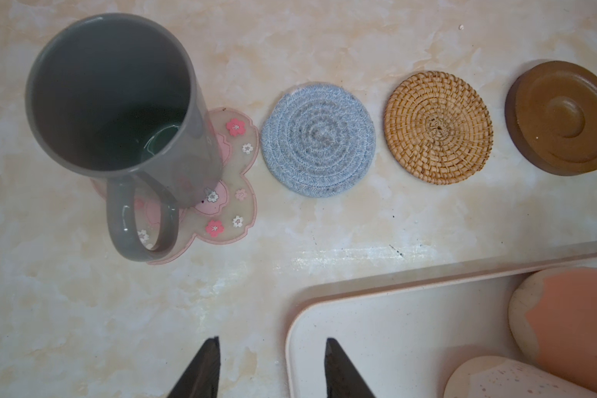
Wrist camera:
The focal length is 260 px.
- With pixel x increasing to the right, is the image centre's x minus the grey cup's x-coordinate positive or negative?
A) negative
B) positive
- B)
- If this photo were cut into a left photo and a right photo, which one, right or left, would the grey cup mostly be missing from?
A) right
B) left
- A)
